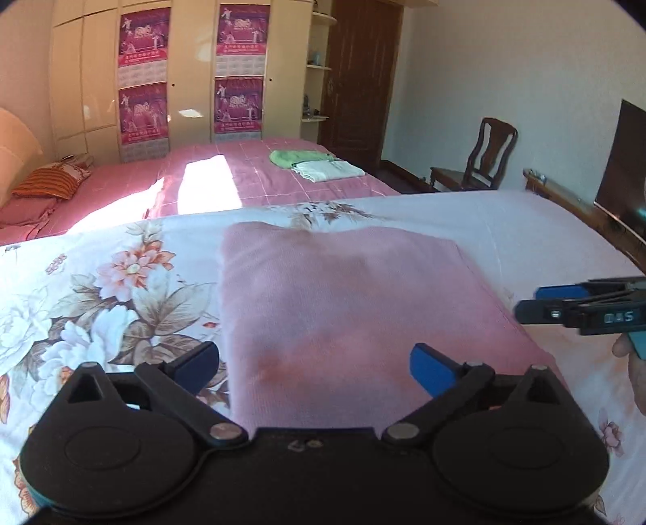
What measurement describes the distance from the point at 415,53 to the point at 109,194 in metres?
3.075

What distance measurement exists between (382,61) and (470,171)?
61.60 inches

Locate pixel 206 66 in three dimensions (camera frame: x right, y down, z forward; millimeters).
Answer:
(-803, -1532, 1721)

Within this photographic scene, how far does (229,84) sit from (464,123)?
200.1 centimetres

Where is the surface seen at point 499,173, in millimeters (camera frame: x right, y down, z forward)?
(1439, -801, 1953)

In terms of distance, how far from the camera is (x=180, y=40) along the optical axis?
150.0 centimetres

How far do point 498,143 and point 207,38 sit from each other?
7.707 feet

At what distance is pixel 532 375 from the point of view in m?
0.074

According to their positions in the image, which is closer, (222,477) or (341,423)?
(222,477)

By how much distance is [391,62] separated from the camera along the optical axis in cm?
260.7

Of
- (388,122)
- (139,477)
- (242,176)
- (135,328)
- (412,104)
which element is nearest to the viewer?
(139,477)

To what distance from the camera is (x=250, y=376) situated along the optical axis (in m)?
0.185

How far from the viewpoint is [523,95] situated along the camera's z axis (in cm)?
154.8

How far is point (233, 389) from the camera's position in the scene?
179 mm

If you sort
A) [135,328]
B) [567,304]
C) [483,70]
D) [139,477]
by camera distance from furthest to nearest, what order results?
[483,70]
[135,328]
[567,304]
[139,477]

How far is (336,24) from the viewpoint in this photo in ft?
7.063

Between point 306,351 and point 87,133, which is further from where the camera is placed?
point 87,133

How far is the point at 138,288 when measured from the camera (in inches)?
10.17

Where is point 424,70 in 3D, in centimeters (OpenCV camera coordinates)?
(110.2, -206.6, 239.0)

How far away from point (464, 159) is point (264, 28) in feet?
6.571

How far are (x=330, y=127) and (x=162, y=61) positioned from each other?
1791 mm

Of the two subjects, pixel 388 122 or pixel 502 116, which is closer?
pixel 502 116

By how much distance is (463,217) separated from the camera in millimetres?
452
